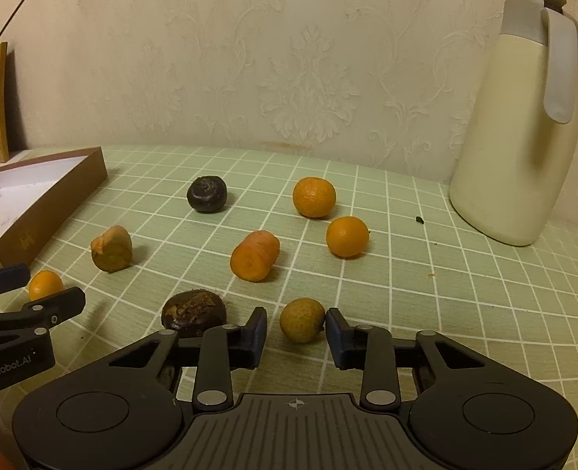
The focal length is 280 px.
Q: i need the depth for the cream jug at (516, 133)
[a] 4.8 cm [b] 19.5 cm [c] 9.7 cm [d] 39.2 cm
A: b
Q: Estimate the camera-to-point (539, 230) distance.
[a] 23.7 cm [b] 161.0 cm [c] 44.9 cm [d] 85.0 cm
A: a
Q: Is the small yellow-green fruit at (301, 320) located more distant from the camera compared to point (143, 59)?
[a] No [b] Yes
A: a
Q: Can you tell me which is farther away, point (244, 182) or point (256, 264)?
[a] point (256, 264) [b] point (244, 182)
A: b
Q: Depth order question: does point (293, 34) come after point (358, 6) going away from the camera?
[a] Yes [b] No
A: a
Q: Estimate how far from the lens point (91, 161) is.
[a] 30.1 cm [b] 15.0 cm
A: a
